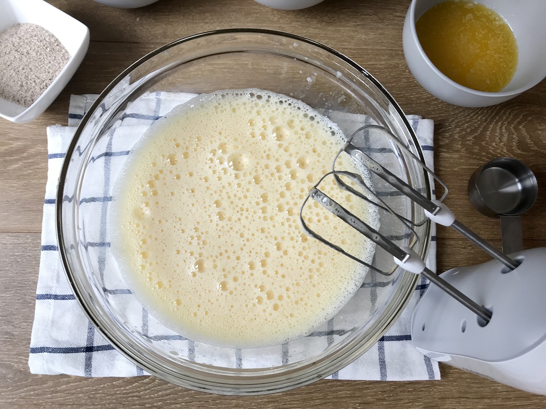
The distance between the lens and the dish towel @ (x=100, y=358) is 443 mm.
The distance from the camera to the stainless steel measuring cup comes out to 466 mm.
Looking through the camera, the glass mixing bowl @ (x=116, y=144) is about 453 mm away.
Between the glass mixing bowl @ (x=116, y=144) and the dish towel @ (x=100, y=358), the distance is 161 mm.
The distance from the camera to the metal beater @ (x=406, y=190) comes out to 388 mm.
